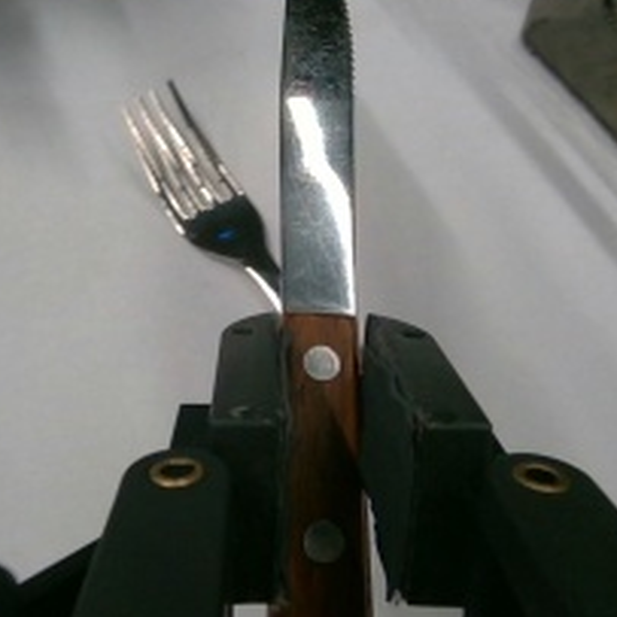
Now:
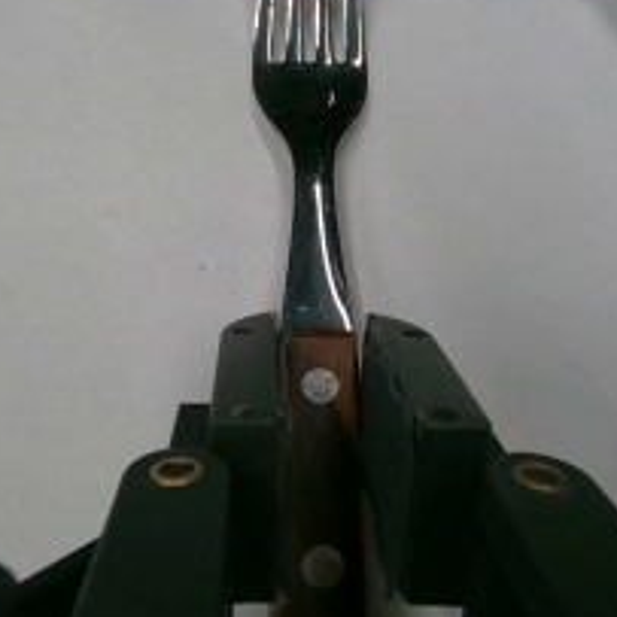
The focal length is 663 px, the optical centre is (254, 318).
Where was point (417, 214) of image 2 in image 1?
[408, 279]
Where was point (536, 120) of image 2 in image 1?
[480, 215]
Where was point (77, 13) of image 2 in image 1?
[165, 153]
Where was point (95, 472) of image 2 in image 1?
hidden
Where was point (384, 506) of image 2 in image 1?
on the gripper
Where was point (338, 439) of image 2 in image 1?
on the gripper
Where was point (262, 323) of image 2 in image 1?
on the gripper
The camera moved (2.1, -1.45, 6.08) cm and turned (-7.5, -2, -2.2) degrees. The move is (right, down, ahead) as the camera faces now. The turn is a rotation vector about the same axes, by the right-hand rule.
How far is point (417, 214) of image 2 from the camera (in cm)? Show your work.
In image 1: (408, 279)
Lens distortion: small
Corrected for the turn = (408, 279) rotated by (7.5, 2, 2.2) degrees = (438, 197)
Shift in x = 438 - 417 = 21 px
Pixels from centre = 438 - 254 = 184 px
Depth = (focal length · move right - pixels from centre · move ahead) / shift = (663 · 2.1 - 184 · 6.08) / 21 = (1392.3 - 1118.72) / 21 = 273.58 / 21 = 13.0 cm
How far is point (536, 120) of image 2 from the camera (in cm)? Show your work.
In image 1: (480, 215)
Lens distortion: small
Corrected for the turn = (480, 215) rotated by (7.5, 2, 2.2) degrees = (519, 132)
Shift in x = 519 - 536 = -17 px
Pixels from centre = 519 - 254 = 265 px
Depth = (focal length · move right - pixels from centre · move ahead) / shift = (663 · 2.1 - 265 · 6.08) / (-17) = (1392.3 - 1611.2) / (-17) = -218.9 / (-17) = 12.9 cm
